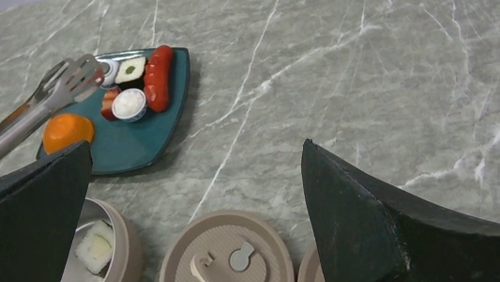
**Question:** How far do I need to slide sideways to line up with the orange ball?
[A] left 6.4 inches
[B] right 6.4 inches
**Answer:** [A] left 6.4 inches

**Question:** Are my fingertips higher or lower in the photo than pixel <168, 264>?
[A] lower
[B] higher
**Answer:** [B] higher

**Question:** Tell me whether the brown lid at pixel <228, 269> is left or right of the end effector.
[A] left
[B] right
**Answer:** [B] right

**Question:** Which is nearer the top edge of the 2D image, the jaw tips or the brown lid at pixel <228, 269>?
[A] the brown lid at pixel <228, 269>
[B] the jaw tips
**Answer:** [B] the jaw tips

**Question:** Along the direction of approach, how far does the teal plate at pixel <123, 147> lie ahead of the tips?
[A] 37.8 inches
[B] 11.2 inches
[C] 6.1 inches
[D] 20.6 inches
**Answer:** [C] 6.1 inches

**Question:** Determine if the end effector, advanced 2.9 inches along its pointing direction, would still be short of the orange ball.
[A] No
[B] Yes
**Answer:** [B] Yes

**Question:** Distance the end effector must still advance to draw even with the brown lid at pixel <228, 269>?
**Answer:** 0.4 inches.

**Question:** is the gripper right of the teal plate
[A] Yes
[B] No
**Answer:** [A] Yes

